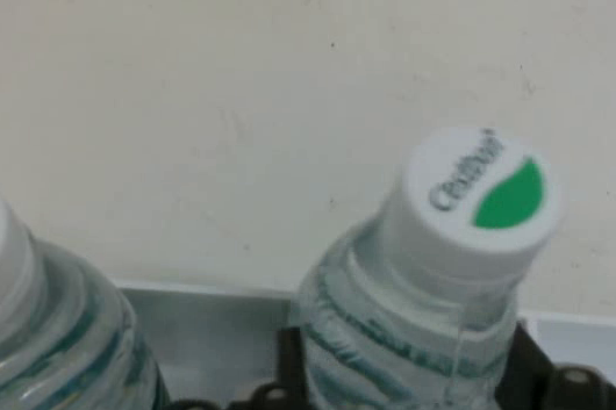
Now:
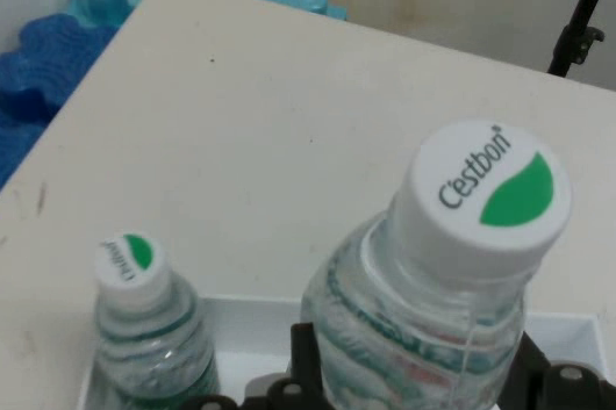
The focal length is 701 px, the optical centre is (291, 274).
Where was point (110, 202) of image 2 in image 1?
[31, 126]
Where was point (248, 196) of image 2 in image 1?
[239, 122]
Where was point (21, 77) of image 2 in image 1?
out of view
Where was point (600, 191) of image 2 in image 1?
out of view
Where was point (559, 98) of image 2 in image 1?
out of view
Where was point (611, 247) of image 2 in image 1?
out of view
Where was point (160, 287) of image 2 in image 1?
[5, 300]
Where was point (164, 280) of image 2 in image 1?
[14, 284]
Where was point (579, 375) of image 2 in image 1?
on the gripper
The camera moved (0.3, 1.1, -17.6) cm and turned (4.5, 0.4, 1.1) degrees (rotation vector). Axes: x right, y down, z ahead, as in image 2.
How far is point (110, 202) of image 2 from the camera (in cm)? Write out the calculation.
In image 1: (31, 126)
Lens distortion: small
Without the rotation = (31, 126) rotated by (-4.5, -0.4, -1.1) degrees = (27, 187)
Parallax in x = 27 - 110 = -83 px
Pixels from centre = 27 - 291 = -264 px
Depth = (focal length * move right - pixels from centre * move ahead) / parallax = (701 * 0.3 - (-264) * (-17.6)) / (-83) = (210.3 - 4646.4) / (-83) = -4436.1 / (-83) = 53.4 cm
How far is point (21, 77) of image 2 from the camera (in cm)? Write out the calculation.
In image 1: out of view, so can't triangulate
Depth by eye: about 65.9 cm
